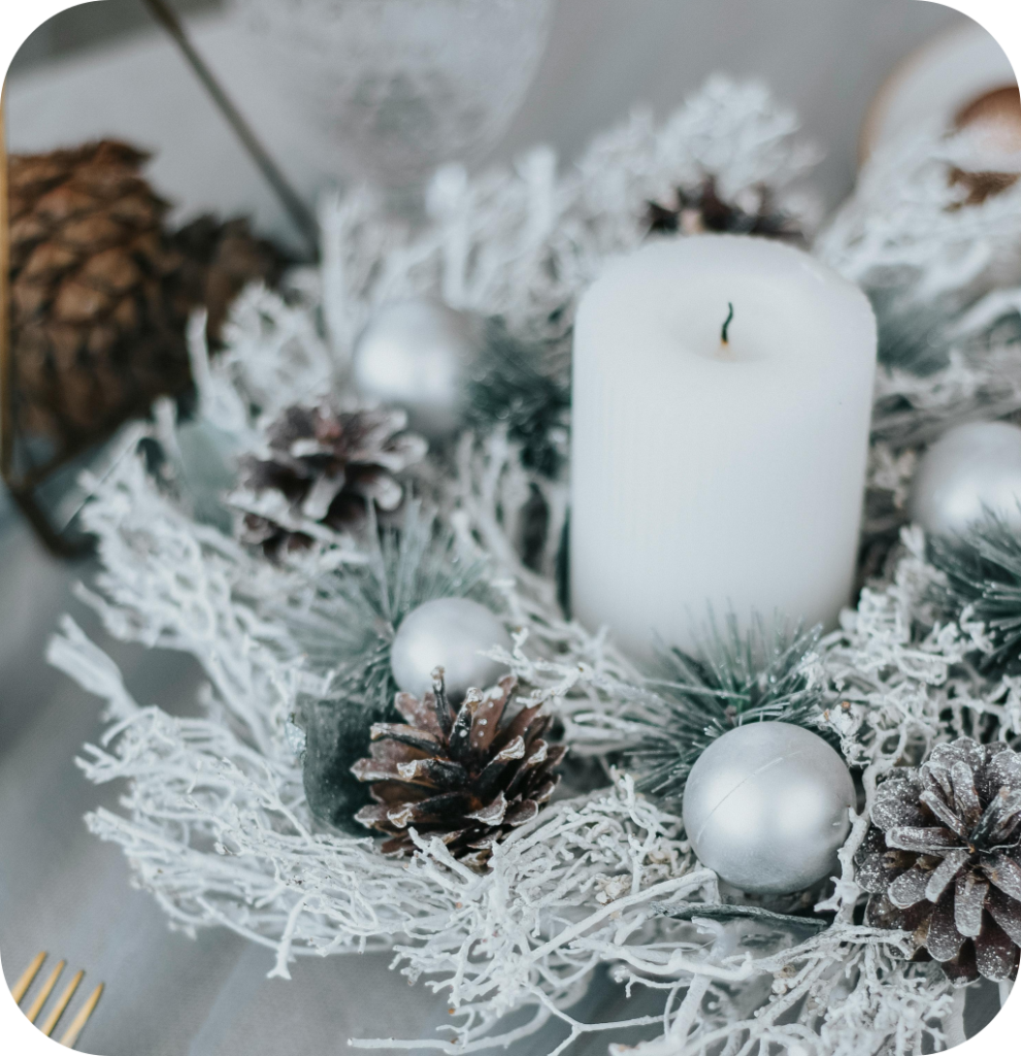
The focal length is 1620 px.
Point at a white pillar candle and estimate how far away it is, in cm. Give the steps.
Pixel: (717, 438)
Edges: (685, 648), (749, 238)
Size in pixels = √((749 - 685)² + (648 - 238)²) = 415 px
Real size ≈ 9.5 cm
Depth = focal length × real size / size in pixels = 1620 × 9.5 / 415 = 37.1 cm
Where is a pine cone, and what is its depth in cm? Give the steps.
Pixel: (90, 292)
Edges: (86, 145), (98, 431)
Size in pixels = √((98 - 86)² + (431 - 145)²) = 286 px
Real size ≈ 8.3 cm
Depth = focal length × real size / size in pixels = 1620 × 8.3 / 286 = 47.0 cm
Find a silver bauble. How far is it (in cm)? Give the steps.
Pixel: (767, 806)
Edges: (765, 722), (771, 893)
Size in pixels = √((771 - 765)² + (893 - 722)²) = 171 px
Real size ≈ 3.5 cm
Depth = focal length × real size / size in pixels = 1620 × 3.5 / 171 = 33.2 cm
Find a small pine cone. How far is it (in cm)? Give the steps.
Pixel: (457, 771)
Edges: (356, 816), (561, 746)
Size in pixels = √((561 - 356)² + (816 - 746)²) = 217 px
Real size ≈ 4.6 cm
Depth = focal length × real size / size in pixels = 1620 × 4.6 / 217 = 34.3 cm
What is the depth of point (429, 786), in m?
0.347
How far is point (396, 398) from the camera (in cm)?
44.0
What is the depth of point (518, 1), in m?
0.499
